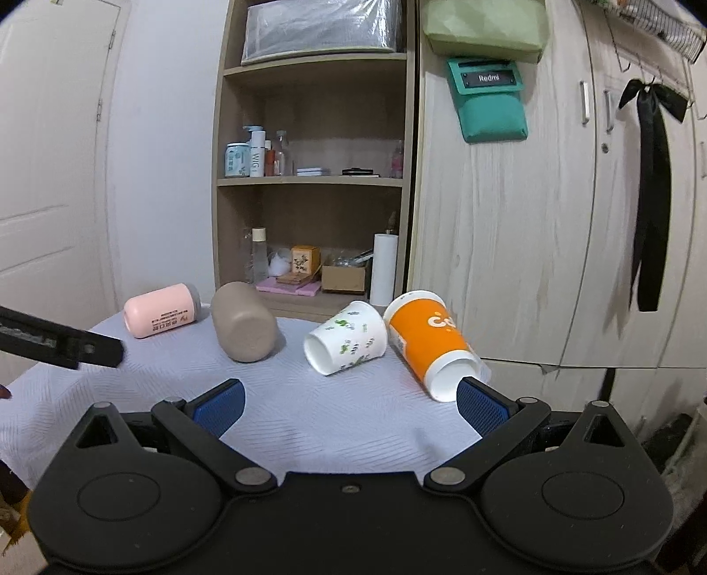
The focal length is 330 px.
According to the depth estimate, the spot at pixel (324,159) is 94 centimeters from the camera.
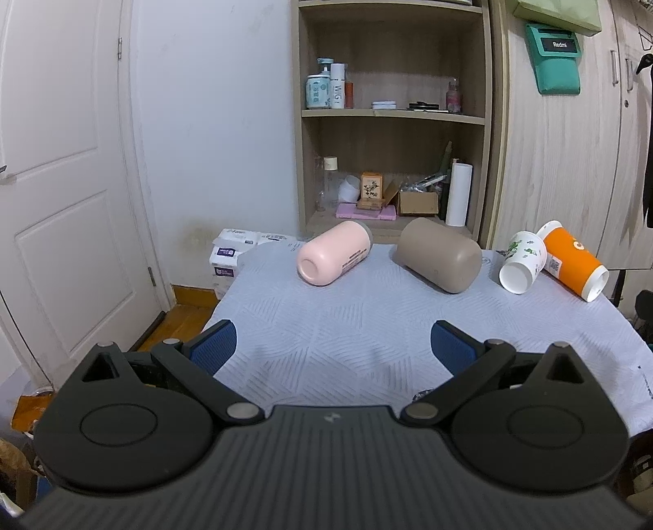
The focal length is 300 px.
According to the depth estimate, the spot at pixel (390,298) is 38 centimeters from the camera.
